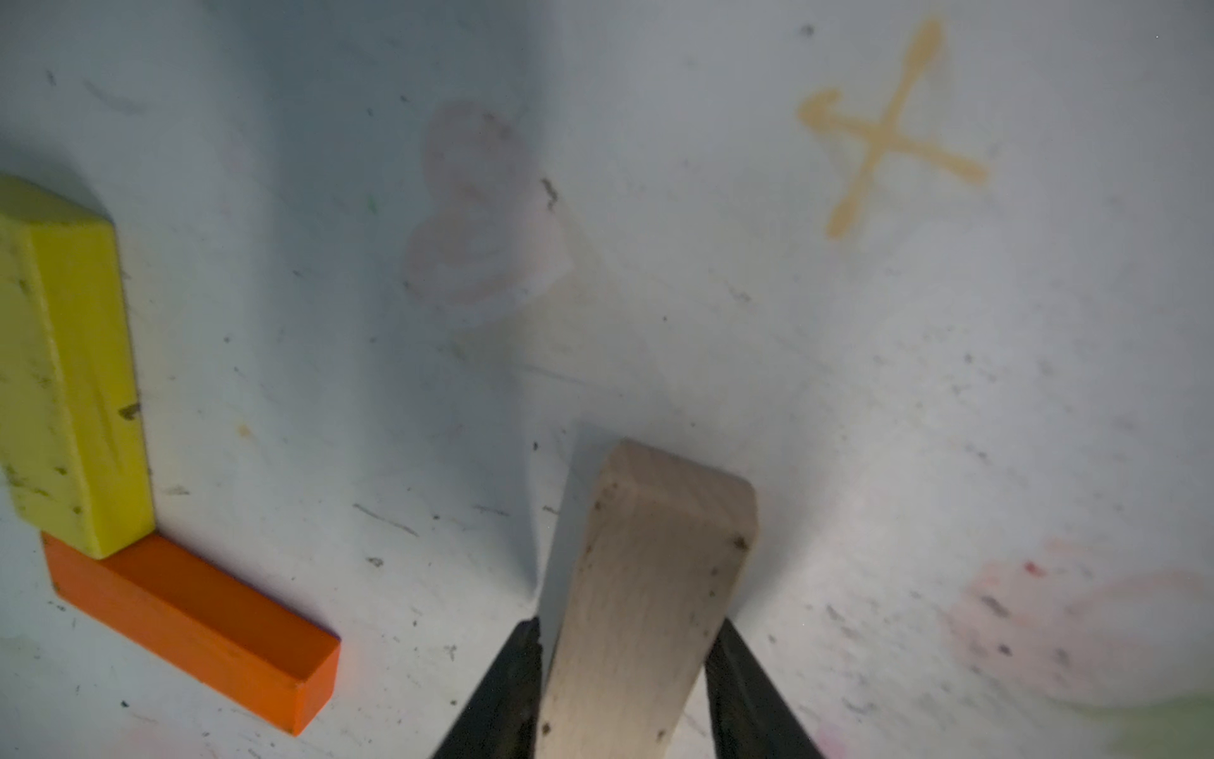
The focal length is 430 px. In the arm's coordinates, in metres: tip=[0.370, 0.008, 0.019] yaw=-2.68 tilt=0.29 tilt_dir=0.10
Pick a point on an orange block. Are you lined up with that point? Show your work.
Orange block: at (153, 591)
Spot straight below the gripper: (615, 637)
Offset right in the picture ≈ -0.131 m
Offset up in the picture ≈ -0.011 m, ignoring height (the point only appears above the landing spot because of the viewpoint)
Picture right, in the arm's axes = (cos(yaw), sin(yaw)) = (cos(-2.68), sin(-2.68)) = (-0.895, -0.445)
Picture up, in the arm's axes = (-sin(yaw), cos(yaw)) = (0.445, -0.895)
Move = offset right × picture right + offset up × picture up = -0.131 × (-0.895, -0.445) + (-0.011) × (0.445, -0.895) = (0.112, 0.068) m
Goal = tip + move = (0.370, 0.008) + (0.112, 0.068) = (0.482, 0.076) m
Length of the move = √(0.112² + 0.068²) = 0.131 m
Lined up (within 0.02 m)? 0.131 ≥ 0.02, so no
